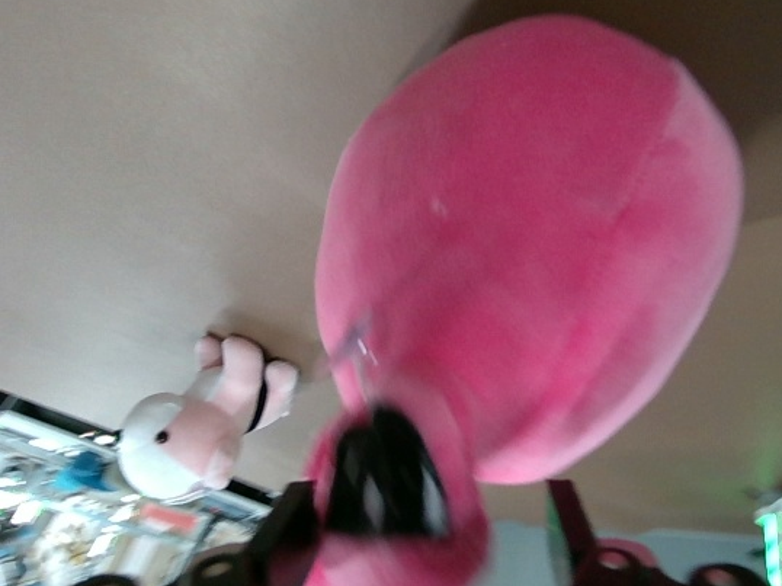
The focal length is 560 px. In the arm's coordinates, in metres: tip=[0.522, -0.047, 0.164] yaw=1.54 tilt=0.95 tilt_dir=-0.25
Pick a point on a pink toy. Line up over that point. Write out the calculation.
Pink toy: pixel (537, 236)
Going straight down, the gripper lands at: (431, 502)
Gap right in the image ≈ 0.012 m
Gap up in the image ≈ 0.057 m
Image right, in the arm's axes = (cos(yaw), sin(yaw)) = (cos(1.54), sin(1.54)) = (0.031, 1.000)
Image up, in the arm's axes = (-sin(yaw), cos(yaw)) = (-1.000, 0.031)
Move = gap right × image right + gap up × image up = 0.012 × (0.031, 1.000) + 0.057 × (-1.000, 0.031) = (-0.057, 0.014) m
Target = tip + move = (0.522, -0.047) + (-0.057, 0.014) = (0.465, -0.033) m
Length of the move = √((-0.057)² + 0.014²) = 0.059 m
Lined up before the move (within 0.02 m)? 0.059 ≥ 0.02, so no
